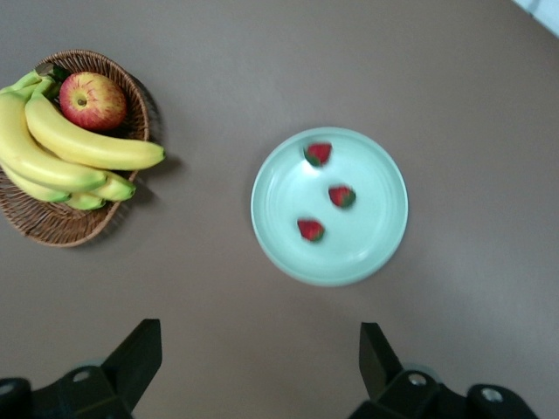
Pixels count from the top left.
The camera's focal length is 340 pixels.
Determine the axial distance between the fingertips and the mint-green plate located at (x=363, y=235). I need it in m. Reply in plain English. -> The gripper's remaining advance to be level with the mint-green plate located at (x=363, y=235) is 0.285 m.
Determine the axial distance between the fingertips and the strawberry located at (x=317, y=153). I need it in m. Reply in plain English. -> The gripper's remaining advance to be level with the strawberry located at (x=317, y=153) is 0.273 m.
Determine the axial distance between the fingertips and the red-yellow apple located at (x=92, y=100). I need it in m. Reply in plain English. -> The gripper's remaining advance to be level with the red-yellow apple located at (x=92, y=100) is 0.262 m.
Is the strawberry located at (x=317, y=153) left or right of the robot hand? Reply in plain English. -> The strawberry located at (x=317, y=153) lies to the gripper's right.
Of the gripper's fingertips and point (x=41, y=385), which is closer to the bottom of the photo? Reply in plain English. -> Point (x=41, y=385) is nearer the bottom of the photo than the gripper's fingertips.
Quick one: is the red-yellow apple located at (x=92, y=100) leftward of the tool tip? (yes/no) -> Yes.
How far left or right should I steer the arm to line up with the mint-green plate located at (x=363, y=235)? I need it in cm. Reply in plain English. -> To be in line with the mint-green plate located at (x=363, y=235), the fingertips should slide 11.7 cm right.
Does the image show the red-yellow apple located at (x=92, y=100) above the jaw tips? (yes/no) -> Yes.
